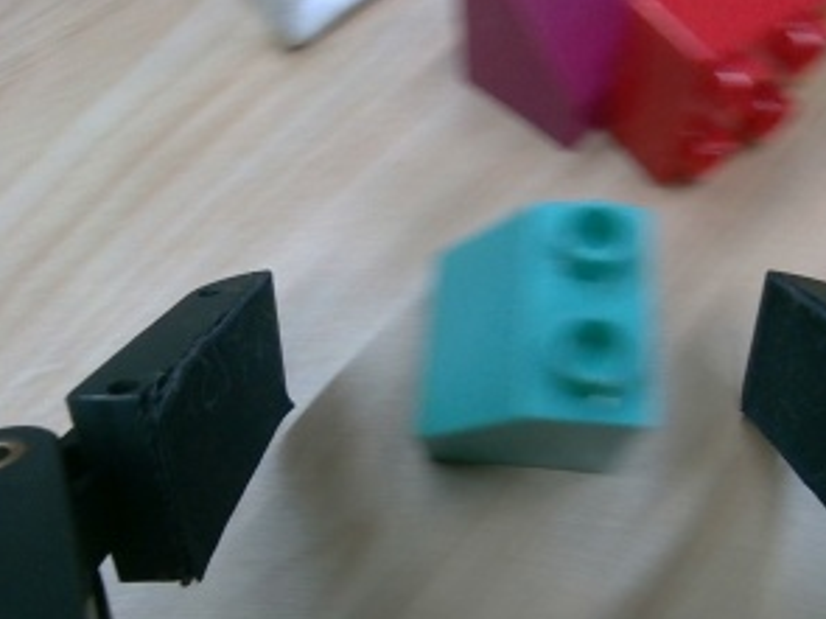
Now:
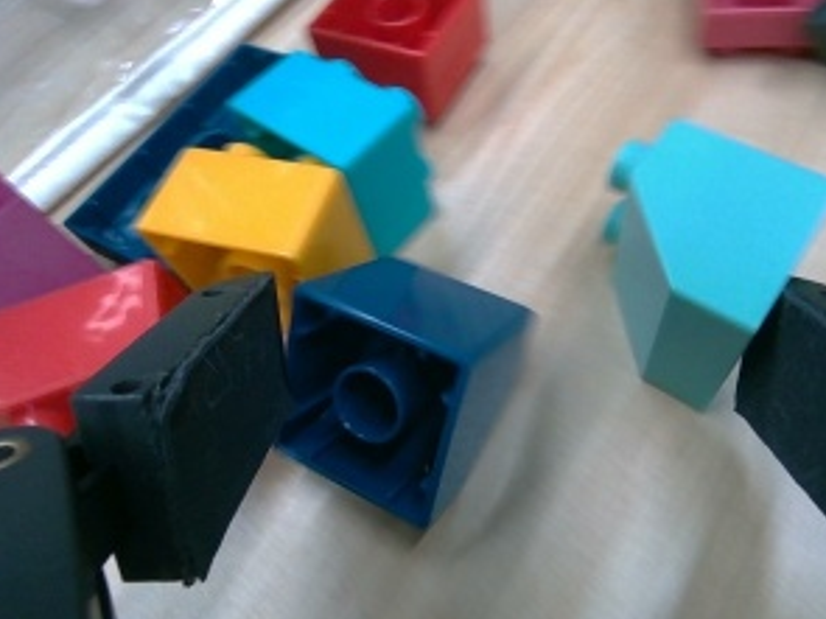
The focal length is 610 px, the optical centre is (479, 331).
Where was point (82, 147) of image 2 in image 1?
out of view
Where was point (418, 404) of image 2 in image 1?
moved
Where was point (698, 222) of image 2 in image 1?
out of view
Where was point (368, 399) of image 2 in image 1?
moved
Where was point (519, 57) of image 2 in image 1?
out of view
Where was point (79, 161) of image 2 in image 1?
out of view
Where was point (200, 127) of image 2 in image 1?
out of view
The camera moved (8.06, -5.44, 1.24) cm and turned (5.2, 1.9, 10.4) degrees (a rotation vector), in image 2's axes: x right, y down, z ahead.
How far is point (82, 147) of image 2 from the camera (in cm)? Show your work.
Match in image 1: out of view, so can't triangulate
Depth by eye ≈ 15.1 cm
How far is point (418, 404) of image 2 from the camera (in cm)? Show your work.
Match in image 1: it moved, so can't triangulate
Depth by eye ≈ 9.7 cm
